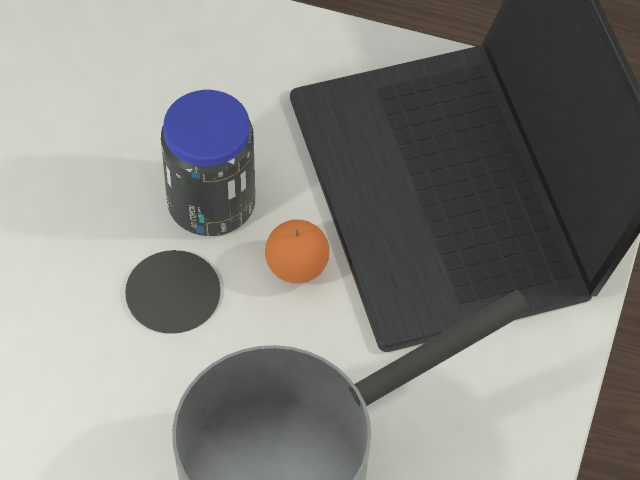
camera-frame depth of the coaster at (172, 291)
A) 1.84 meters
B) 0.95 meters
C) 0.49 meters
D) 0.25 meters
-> A
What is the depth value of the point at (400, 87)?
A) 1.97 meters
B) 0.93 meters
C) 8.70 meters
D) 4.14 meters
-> A
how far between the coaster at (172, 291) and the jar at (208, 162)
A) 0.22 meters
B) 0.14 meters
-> B
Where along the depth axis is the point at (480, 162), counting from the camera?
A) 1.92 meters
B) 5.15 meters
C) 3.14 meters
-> A
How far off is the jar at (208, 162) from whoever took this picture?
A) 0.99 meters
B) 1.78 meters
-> B
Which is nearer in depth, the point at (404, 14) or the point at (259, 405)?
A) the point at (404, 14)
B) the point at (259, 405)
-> B
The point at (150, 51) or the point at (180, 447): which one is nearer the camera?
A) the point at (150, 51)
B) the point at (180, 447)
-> B
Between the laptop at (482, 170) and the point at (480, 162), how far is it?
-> 0.01 meters.
